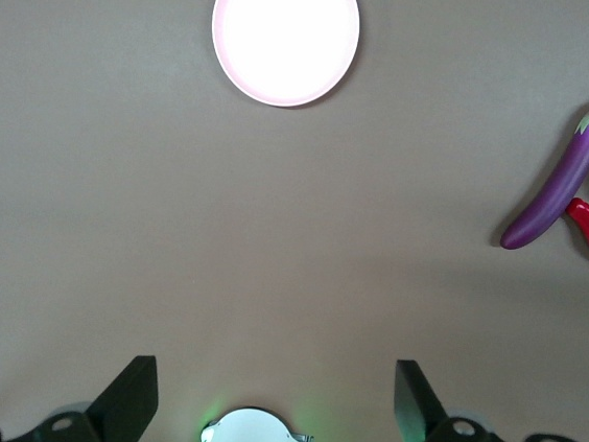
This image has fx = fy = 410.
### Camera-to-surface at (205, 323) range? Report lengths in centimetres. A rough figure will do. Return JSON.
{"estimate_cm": 69}

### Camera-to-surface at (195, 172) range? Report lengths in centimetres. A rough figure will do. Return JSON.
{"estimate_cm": 63}

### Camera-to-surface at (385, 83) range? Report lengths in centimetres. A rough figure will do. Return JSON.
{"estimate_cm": 57}

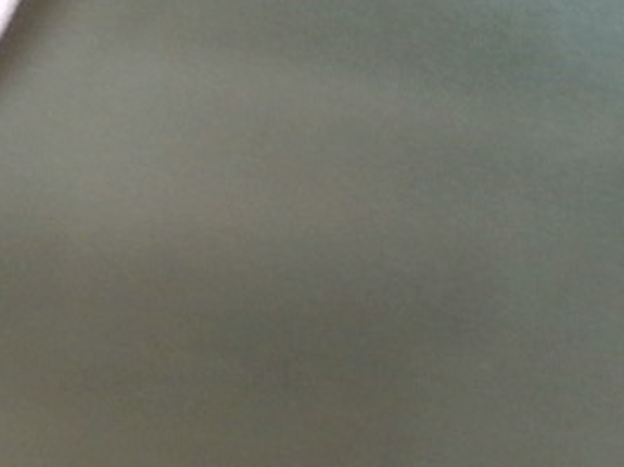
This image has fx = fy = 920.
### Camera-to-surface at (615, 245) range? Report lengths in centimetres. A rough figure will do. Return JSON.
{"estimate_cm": 32}

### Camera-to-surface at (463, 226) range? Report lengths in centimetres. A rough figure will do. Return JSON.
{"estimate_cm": 31}

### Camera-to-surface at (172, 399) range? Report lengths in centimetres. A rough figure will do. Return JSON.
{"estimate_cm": 31}

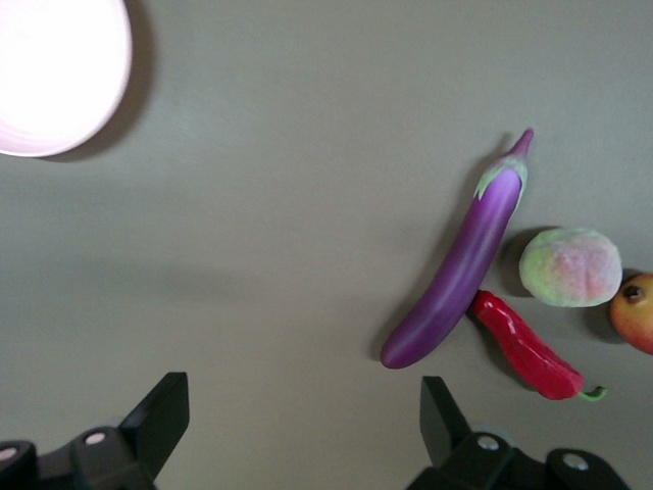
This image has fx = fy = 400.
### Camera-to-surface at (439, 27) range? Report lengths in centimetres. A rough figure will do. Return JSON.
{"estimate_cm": 35}

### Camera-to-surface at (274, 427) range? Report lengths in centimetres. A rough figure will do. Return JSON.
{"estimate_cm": 43}

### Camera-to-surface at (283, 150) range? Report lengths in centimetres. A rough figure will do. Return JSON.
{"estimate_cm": 37}

